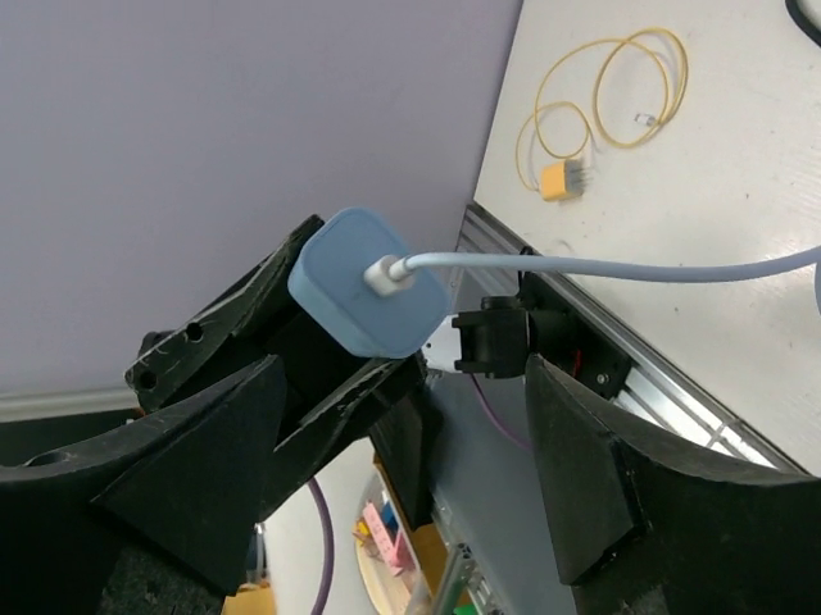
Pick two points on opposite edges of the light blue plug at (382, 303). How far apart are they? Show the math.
Real size ≈ 4.1 cm
Endpoints: (314, 235), (422, 343)
Size in pixels = sqrt((422 - 314)^2 + (343 - 235)^2) = 153 px
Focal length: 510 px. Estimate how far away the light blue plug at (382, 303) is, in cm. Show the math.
Depth = focal length * real size / size in pixels = 510 * 4.1 / 153 = 13.7 cm
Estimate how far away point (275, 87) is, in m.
0.621
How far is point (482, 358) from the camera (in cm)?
53.6
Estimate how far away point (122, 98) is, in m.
0.566
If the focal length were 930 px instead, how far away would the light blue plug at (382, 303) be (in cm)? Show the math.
Depth = focal length * real size / size in pixels = 930 * 4.1 / 153 = 24.9 cm
